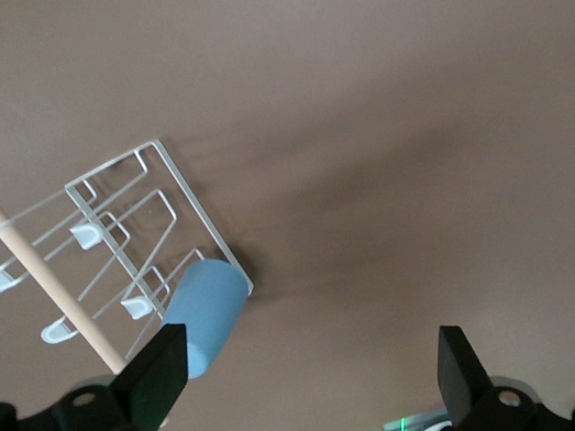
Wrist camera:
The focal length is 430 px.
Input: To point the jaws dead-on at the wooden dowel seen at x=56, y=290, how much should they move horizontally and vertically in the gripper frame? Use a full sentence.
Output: In the gripper's own frame, pointing the fingers straight at the wooden dowel seen at x=56, y=290 calls for a shift of 23.4 cm to the left and 5.6 cm down.
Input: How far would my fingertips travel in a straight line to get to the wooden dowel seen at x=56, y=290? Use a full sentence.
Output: Measured from the fingertips, the wooden dowel seen at x=56, y=290 is 30.8 cm away.
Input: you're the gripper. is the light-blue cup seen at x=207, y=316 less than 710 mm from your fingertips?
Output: yes
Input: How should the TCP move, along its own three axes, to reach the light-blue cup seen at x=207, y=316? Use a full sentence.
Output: The TCP reaches the light-blue cup seen at x=207, y=316 after a tool-frame translation of 12.2 cm to the left, 10.0 cm down and 24.1 cm forward.
